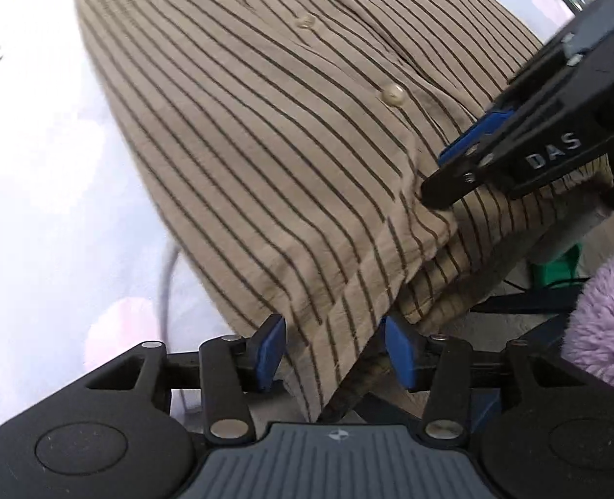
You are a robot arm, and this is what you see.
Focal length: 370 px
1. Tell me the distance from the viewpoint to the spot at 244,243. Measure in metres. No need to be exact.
It's about 0.19 metres away.
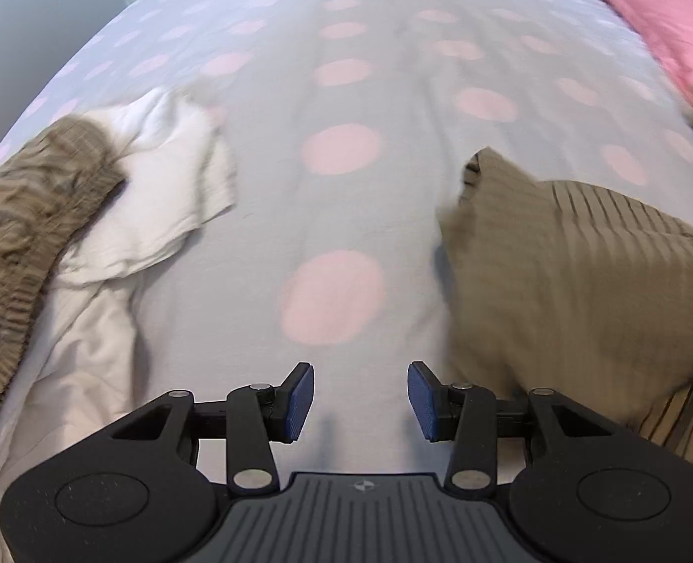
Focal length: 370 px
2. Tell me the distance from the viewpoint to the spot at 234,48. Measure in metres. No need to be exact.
It's about 0.48 metres away.
